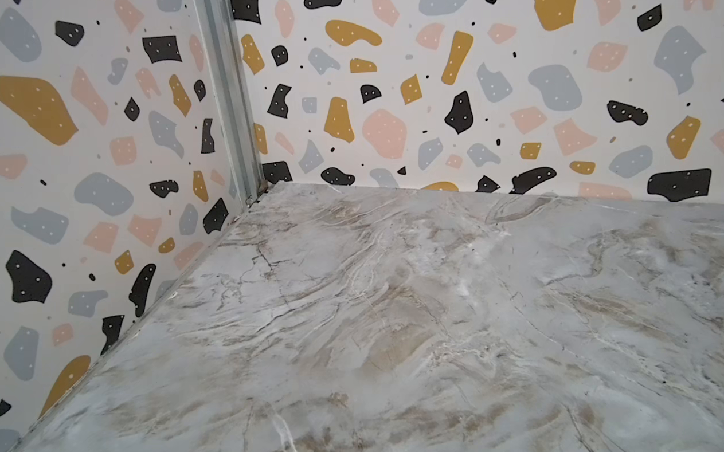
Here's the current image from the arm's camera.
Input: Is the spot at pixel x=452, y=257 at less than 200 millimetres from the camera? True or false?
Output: False
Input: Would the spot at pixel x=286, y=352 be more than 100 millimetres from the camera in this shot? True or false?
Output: True
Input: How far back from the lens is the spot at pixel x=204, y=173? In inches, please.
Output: 18.8
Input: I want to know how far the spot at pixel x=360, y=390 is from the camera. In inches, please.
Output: 9.7
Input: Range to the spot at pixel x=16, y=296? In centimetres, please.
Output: 26.9
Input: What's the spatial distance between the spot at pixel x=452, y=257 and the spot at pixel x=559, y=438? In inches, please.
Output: 7.2
